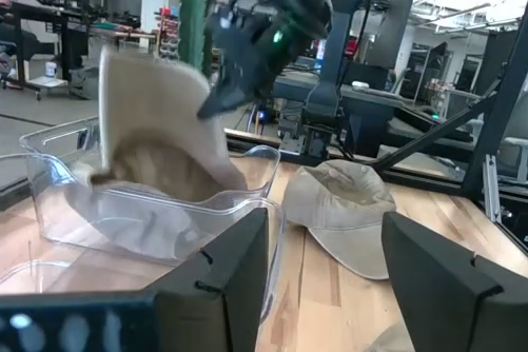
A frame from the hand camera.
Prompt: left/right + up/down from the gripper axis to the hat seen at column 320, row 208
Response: Right by 1.3 cm, down by 11.7 cm.

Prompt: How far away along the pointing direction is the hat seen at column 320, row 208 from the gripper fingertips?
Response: Roughly 24.2 cm.

